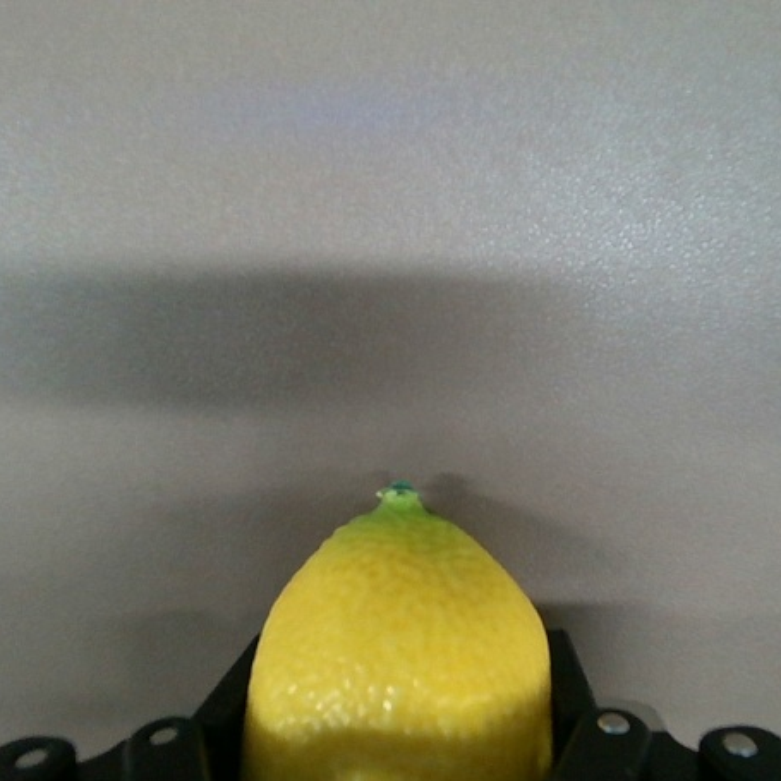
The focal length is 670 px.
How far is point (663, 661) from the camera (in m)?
0.155
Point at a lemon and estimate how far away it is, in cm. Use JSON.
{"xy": [400, 682], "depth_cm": 10.7}
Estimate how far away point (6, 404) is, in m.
0.147
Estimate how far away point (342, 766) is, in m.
0.103
